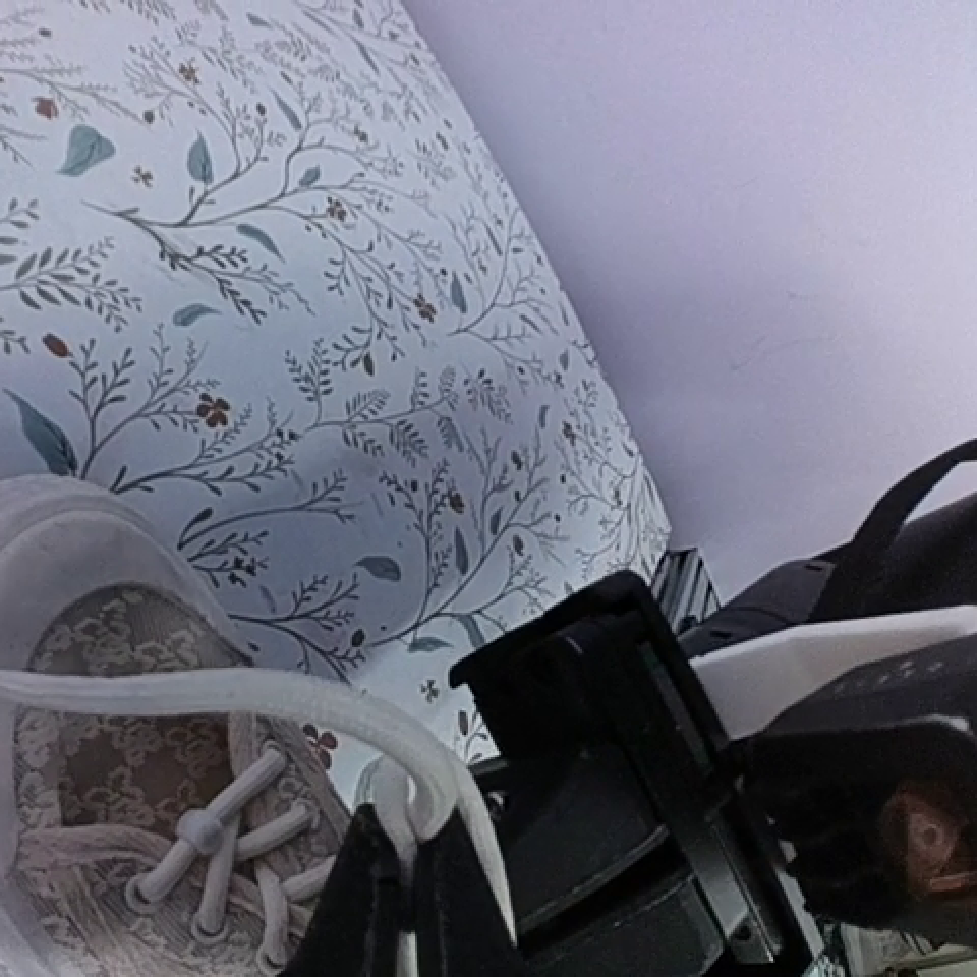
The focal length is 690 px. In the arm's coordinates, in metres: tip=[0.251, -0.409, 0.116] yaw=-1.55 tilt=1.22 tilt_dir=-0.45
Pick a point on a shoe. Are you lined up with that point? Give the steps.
Shoe: at (96, 833)
Spot straight below the gripper: (407, 830)
Error right in the picture ≈ -0.019 m
Error up in the picture ≈ -0.004 m
Picture right, in the arm's axes = (cos(yaw), sin(yaw)) = (cos(-1.55), sin(-1.55)) = (0.021, -1.000)
Picture up, in the arm's axes = (-sin(yaw), cos(yaw)) = (1.000, 0.021)
Move = error right × picture right + error up × picture up = -0.019 × (0.021, -1.000) + (-0.004) × (1.000, 0.021) = (-0.004, 0.019) m
New position = tip + move = (0.251, -0.409) + (-0.004, 0.019) = (0.247, -0.390) m
Distance to move = √((-0.004)² + 0.019²) = 0.019 m
Lined up (within 0.02 m)? 0.019 < 0.02, so yes
